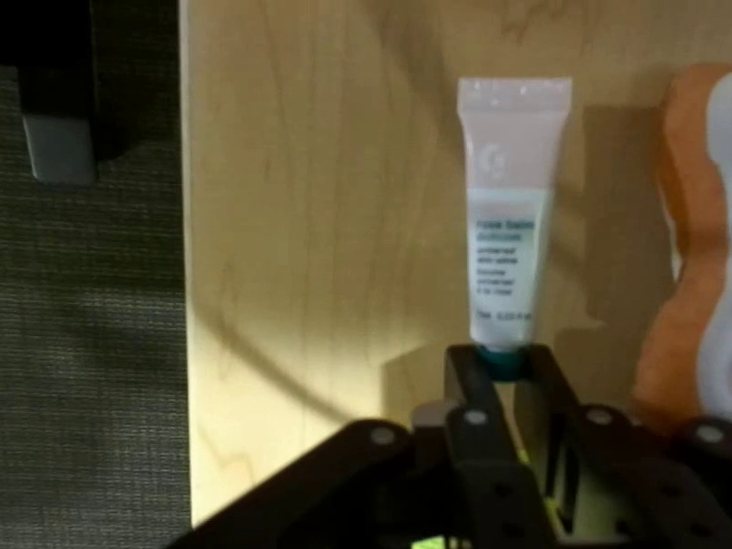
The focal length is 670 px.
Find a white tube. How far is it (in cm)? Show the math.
Location: (512, 219)
Opposite edges: (514, 79), (514, 348)
Size in the image = 348 - 79 = 269 px
Actual size ≈ 6.0 cm
Depth = focal length * actual size / size in the image = 670 * 6.0 / 269 = 14.9 cm
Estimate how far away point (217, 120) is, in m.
0.17
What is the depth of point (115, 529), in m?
1.13
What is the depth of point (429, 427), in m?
0.13
